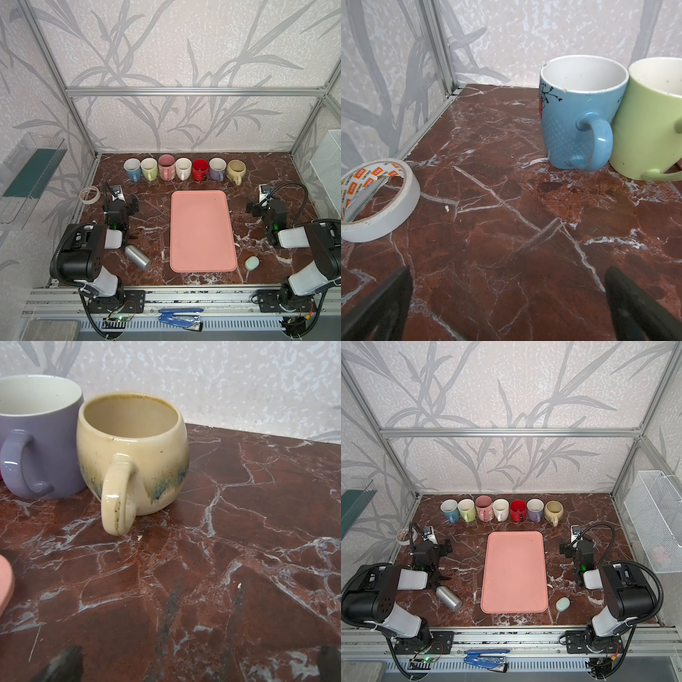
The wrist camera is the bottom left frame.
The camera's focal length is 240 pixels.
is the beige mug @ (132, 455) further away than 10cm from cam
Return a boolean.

True

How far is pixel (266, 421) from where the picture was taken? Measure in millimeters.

Roughly 416mm.

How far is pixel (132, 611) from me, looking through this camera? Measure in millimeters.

Pixel (132, 611) sits about 184mm away.

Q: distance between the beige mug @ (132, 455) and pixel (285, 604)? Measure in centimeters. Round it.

17cm

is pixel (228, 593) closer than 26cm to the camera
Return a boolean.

True

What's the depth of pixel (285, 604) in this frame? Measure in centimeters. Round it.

I'd estimate 19cm.

